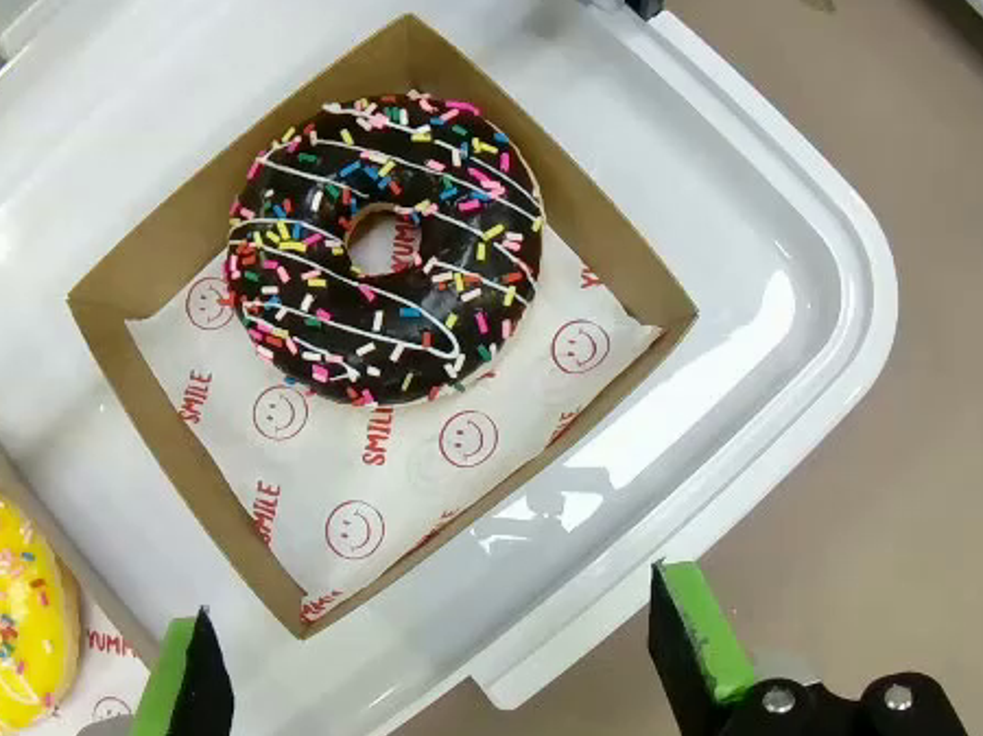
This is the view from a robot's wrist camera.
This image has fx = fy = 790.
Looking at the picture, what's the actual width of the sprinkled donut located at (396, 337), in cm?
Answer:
8.9 centimetres.
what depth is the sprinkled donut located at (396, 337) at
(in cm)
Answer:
20.8 centimetres.
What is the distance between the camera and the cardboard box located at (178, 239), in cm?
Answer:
24.5 centimetres.
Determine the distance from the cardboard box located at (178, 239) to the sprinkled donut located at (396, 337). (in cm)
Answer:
8.6 centimetres.
